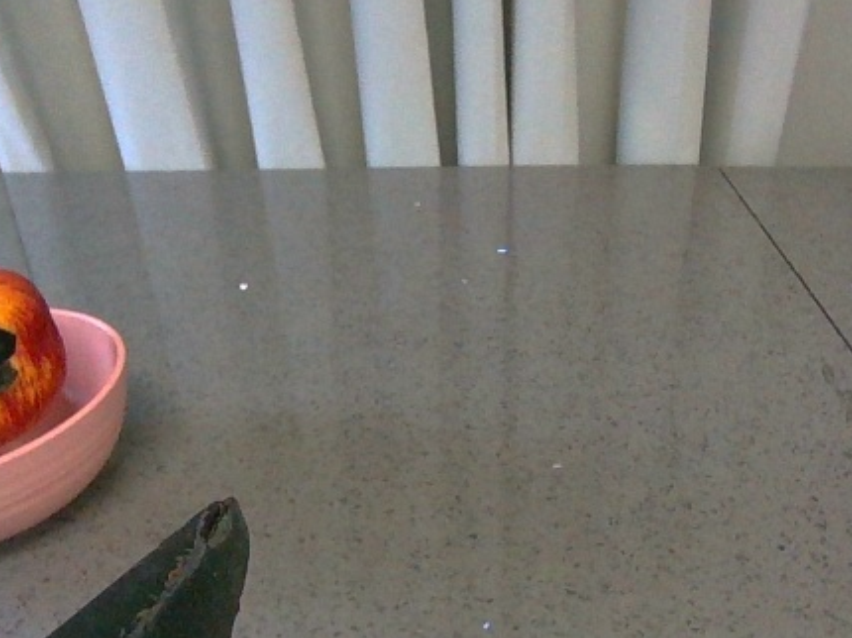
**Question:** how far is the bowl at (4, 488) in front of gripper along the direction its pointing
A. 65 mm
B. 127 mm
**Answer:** B

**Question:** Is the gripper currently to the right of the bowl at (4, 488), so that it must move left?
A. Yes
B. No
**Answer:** A

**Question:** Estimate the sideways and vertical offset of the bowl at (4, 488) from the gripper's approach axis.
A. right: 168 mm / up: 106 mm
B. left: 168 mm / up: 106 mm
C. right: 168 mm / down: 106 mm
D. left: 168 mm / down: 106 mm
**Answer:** D

